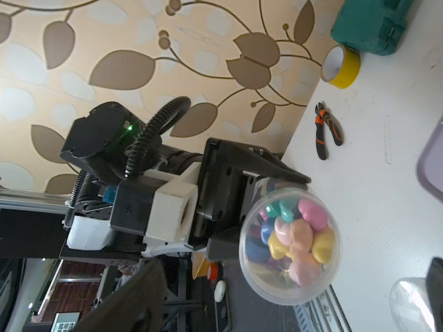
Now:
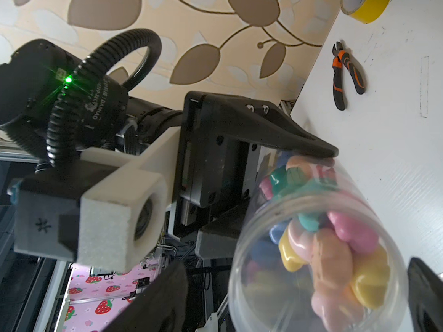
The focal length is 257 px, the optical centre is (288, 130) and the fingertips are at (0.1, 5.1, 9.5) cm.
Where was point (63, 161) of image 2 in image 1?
[135, 173]
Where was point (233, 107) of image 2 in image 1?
[240, 148]
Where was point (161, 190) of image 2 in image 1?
[194, 196]
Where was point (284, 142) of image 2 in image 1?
[273, 172]
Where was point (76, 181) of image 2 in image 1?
[147, 185]
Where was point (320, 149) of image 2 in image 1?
[298, 177]
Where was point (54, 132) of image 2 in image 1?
[133, 157]
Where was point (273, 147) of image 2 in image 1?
[265, 176]
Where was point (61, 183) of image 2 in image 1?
[139, 185]
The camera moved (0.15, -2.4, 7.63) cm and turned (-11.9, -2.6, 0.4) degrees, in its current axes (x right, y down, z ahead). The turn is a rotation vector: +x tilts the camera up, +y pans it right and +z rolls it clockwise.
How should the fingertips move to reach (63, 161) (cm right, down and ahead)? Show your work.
Same point in image 1: (135, 173)
Lens distortion: small
Without the rotation = (135, 173) rotated by (11.9, 2.6, -0.4) degrees = (152, 120)
Parallax in x = 152 − 63 = 89 px
Pixels from centre = 152 − 288 = -136 px
Depth = (focal length × move right − pixels from centre × move ahead) / parallax = (257 × 0.15 − (-136) × 7.63) / 89 = (38.55 − (-1037.68)) / 89 = 1076.23 / 89 = 12.1 cm
Right of the camera = (x − centre x) × depth / focal length = (63 − 288) × 12.1 / 257 = -10.6 cm
Down from the camera = (y − centre y) × depth / focal length = (161 − 130) × 12.1 / 257 = 1.5 cm
From the fingertips = (right, down, depth) − fingertips = (-10.6, 1.5, 12.1) − (0.1, 5.1, 9.5) = (-10.7, -3.6, 2.6) cm
If I closed now, would that point be between the fingertips? no
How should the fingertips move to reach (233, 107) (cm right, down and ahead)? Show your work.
Same point in image 1: (240, 148)
Lens distortion: small
Without the rotation = (240, 148) rotated by (11.9, 2.6, -0.4) degrees = (252, 95)
Parallax in x = 252 − 233 = 19 px
Pixels from centre = 252 − 288 = -36 px
Depth = (focal length × move right − pixels from centre × move ahead) / parallax = (257 × 0.15 − (-36) × 7.63) / 19 = (38.55 − (-274.68)) / 19 = 313.23 / 19 = 16.5 cm
Right of the camera = (x − centre x) × depth / focal length = (233 − 288) × 16.5 / 257 = -3.5 cm
Down from the camera = (y − centre y) × depth / focal length = (107 − 130) × 16.5 / 257 = -1.5 cm
From the fingertips = (right, down, depth) − fingertips = (-3.5, -1.5, 16.5) − (0.1, 5.1, 9.5) = (-3.6, -6.6, 7.0) cm
If I closed now, would that point be between the fingertips? no
